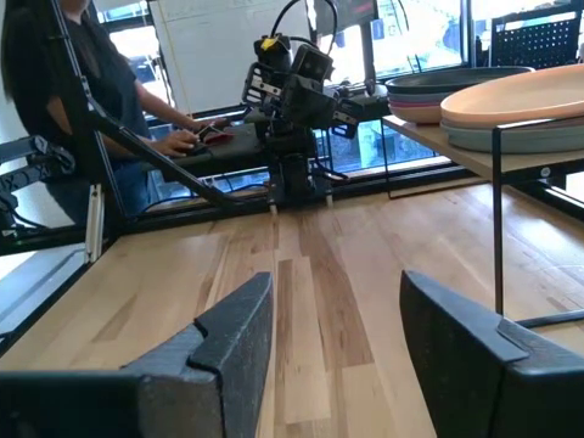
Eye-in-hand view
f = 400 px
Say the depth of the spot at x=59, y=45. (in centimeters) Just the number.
65.4
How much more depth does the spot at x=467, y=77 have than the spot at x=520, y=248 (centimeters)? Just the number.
12.3
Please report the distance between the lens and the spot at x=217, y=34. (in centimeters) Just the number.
290.0
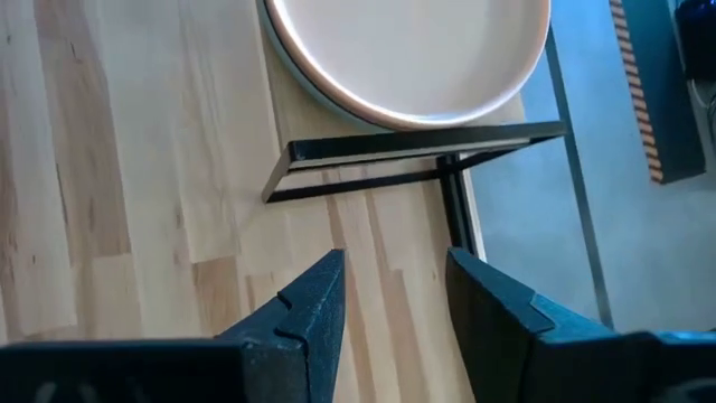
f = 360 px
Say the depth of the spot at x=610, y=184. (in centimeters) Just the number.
179.3
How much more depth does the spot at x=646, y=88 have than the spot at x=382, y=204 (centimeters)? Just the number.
156.7
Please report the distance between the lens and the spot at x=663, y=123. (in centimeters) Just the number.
199.6
